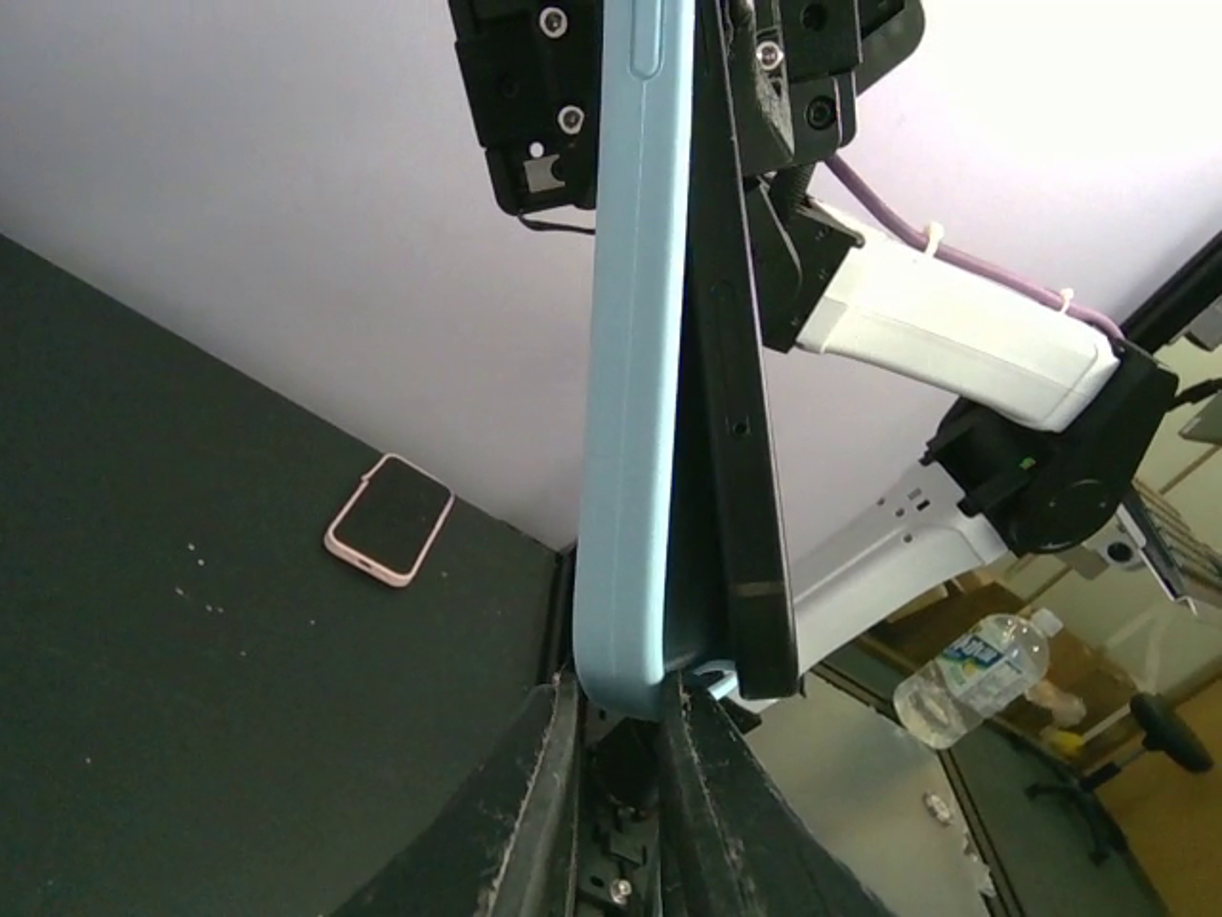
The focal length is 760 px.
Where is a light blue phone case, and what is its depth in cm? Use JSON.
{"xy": [646, 33], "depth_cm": 9.2}
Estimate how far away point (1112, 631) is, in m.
2.915
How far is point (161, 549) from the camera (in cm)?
48.9
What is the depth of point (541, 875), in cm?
5.4
